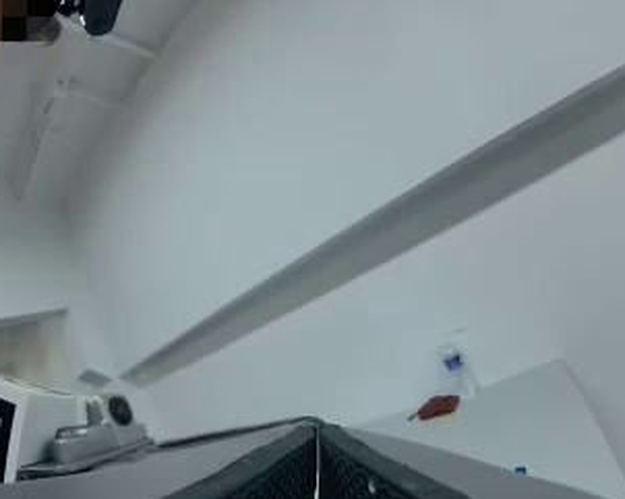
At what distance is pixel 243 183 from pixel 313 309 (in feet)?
1.795

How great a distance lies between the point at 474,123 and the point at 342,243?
0.566 metres

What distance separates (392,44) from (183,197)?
1017 millimetres

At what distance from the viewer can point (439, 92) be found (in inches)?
31.69

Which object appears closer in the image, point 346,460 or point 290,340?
point 346,460

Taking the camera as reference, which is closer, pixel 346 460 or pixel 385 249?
pixel 346 460

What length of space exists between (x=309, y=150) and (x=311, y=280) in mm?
472

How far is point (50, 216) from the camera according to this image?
1925 millimetres

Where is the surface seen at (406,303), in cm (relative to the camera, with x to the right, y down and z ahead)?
(31.3, 17.6, 100.1)

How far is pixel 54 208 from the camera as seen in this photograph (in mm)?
1975

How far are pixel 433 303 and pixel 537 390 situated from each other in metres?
0.399

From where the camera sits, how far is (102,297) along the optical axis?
1.777 m

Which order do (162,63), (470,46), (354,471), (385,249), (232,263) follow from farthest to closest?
(162,63) > (232,263) > (385,249) > (470,46) > (354,471)

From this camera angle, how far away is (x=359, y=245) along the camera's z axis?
3.531 feet

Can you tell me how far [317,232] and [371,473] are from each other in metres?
0.935

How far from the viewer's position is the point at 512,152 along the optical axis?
828 mm

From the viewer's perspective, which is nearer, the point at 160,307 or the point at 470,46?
the point at 470,46

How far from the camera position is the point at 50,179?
5.866 ft

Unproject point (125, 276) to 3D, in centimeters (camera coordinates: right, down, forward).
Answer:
(-106.0, 14.0, 160.3)

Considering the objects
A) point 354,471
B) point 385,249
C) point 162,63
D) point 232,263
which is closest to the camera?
point 354,471

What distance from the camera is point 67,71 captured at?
120.8cm

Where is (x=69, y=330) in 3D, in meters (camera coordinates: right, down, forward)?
(-1.648, 0.522, 1.745)

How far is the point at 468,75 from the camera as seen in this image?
76.4 cm
